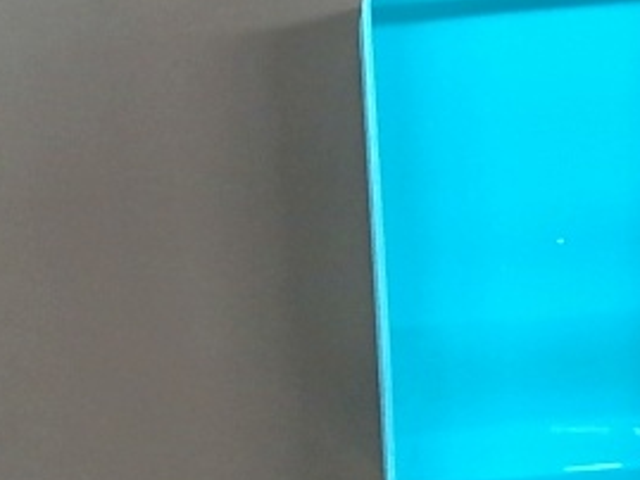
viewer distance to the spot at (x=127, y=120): 53 cm
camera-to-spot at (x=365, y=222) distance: 56 cm
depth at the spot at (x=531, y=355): 58 cm
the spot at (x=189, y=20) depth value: 52 cm
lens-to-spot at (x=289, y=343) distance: 57 cm
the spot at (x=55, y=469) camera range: 57 cm
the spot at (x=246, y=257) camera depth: 55 cm
